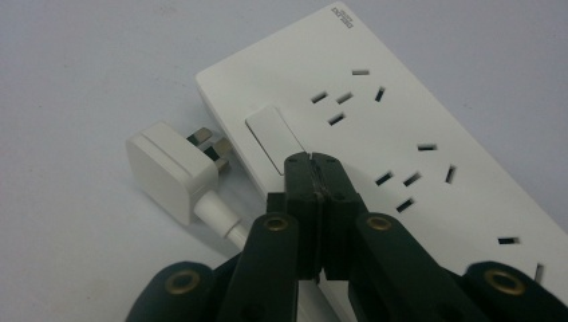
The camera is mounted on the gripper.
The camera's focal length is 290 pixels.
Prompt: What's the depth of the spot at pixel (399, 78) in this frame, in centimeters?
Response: 13.1 cm

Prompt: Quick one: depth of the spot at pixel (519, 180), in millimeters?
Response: 139 mm

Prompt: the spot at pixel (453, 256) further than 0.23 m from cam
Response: nope

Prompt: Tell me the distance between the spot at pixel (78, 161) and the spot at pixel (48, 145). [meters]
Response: 0.020 m

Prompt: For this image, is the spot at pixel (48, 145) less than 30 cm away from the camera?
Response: yep

